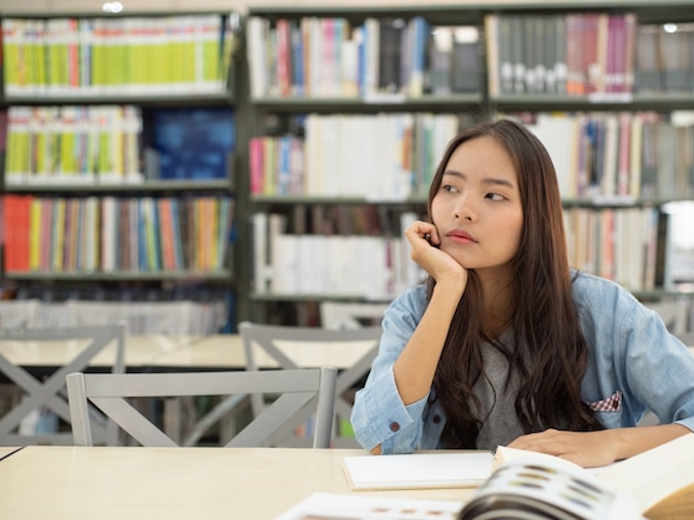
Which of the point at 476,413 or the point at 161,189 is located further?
the point at 161,189

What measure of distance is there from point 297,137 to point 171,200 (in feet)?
2.02

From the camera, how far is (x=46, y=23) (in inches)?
136

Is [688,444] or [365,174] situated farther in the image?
[365,174]

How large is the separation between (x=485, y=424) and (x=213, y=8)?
3.84 meters

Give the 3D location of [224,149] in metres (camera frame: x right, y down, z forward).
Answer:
(-0.57, -0.51, 3.57)

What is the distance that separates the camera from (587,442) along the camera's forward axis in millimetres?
1006

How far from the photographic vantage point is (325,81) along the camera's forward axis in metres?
3.25

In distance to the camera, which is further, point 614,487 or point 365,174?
point 365,174

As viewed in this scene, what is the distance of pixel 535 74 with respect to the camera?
10.4 feet

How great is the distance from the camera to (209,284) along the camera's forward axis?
3.59 metres

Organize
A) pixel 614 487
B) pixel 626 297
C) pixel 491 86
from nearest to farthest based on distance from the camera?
pixel 614 487
pixel 626 297
pixel 491 86

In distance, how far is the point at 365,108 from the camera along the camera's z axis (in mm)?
3466

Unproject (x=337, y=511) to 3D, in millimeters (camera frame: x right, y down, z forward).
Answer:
(-11, 269, 820)

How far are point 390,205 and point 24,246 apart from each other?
5.37ft

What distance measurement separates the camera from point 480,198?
1.21 meters

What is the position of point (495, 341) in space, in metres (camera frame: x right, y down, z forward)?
(0.25, 0.14, 1.30)

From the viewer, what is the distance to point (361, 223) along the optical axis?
336 centimetres

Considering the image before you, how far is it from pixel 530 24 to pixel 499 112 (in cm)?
38

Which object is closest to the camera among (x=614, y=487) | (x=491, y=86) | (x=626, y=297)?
(x=614, y=487)

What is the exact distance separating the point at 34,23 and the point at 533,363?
9.99 ft

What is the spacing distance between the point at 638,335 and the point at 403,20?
8.23 ft

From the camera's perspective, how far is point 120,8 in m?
4.10
